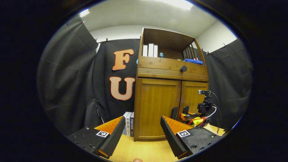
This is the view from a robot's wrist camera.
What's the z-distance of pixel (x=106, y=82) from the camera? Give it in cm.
83.9 centimetres
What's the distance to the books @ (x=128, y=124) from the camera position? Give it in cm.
49.5 centimetres
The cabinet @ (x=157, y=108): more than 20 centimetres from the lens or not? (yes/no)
Yes
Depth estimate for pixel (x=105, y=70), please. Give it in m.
0.850 metres
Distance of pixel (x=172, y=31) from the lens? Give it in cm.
55.1 centimetres
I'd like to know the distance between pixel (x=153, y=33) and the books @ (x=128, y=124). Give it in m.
1.043 metres
